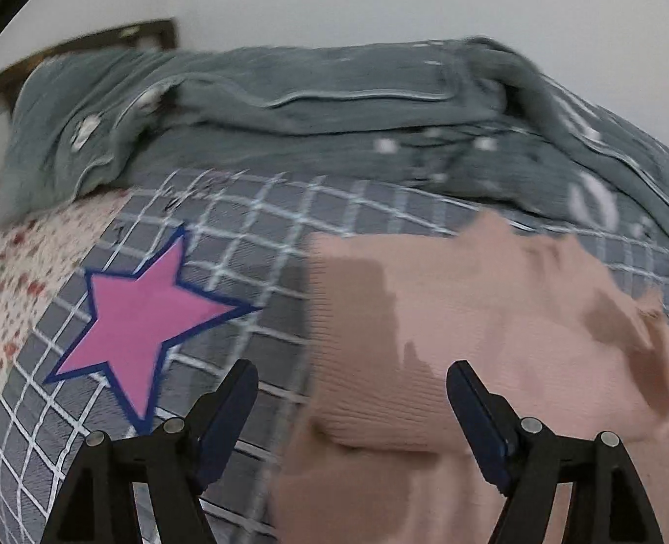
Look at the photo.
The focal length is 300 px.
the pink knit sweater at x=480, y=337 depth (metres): 0.187
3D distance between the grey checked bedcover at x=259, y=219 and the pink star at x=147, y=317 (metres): 0.130
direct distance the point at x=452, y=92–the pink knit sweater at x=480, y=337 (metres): 0.274
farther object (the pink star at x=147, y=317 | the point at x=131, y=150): point at x=131, y=150
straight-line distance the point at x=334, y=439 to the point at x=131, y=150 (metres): 0.428
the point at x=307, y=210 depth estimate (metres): 0.274
